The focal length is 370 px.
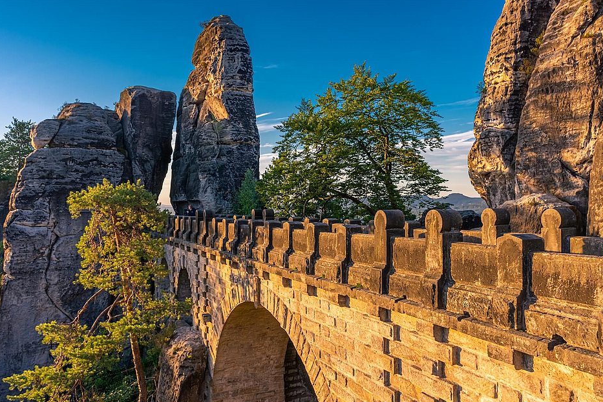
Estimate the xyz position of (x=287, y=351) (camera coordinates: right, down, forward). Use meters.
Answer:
(-0.54, 5.93, 14.75)

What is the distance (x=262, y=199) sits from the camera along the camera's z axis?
22.6 metres

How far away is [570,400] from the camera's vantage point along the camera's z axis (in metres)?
3.42

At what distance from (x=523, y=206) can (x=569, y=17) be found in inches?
284

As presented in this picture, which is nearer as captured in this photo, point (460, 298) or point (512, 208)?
point (460, 298)

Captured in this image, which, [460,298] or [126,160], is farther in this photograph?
[126,160]

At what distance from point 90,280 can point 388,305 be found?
453 inches

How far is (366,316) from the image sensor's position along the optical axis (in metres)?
5.96

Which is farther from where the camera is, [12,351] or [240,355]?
[12,351]

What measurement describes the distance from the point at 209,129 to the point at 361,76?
46.3ft

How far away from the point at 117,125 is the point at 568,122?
1242 inches

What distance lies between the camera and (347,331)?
6.43 metres

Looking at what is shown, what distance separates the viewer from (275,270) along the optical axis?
860 centimetres

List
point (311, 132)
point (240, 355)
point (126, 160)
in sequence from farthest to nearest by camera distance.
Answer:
point (126, 160) > point (311, 132) > point (240, 355)

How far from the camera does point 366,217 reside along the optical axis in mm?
20464

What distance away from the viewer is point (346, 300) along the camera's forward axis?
6.46 m

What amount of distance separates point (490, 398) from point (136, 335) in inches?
470

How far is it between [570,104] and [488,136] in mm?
3880

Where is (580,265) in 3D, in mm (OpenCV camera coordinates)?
(2449, 566, 3314)

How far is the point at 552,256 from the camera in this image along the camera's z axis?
11.5ft

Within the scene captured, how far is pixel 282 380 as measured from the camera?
43.3 feet

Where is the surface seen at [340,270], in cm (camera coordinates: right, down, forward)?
(68, 120, 644)

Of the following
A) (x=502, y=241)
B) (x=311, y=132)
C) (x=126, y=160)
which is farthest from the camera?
(x=126, y=160)
